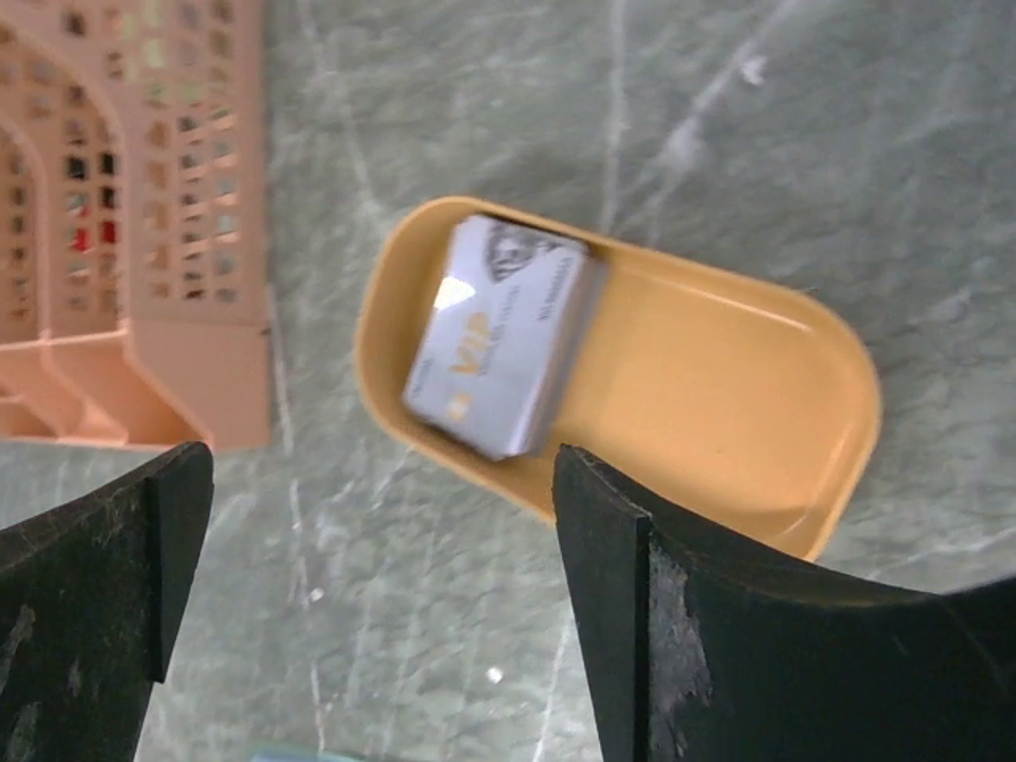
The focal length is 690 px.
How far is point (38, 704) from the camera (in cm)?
8.0
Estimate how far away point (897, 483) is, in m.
0.222
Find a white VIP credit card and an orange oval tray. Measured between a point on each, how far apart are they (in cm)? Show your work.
White VIP credit card: pixel (523, 278), depth ≈ 26.8 cm
Orange oval tray: pixel (719, 396), depth ≈ 25.1 cm
Offset across the image ≈ 8.3 cm
Depth offset = 26.8 - 25.1 = 1.7 cm
Total distance = √(offset across the image² + depth offset²) = √(8.3² + 1.7²) = 8.5 cm
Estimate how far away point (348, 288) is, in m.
0.362
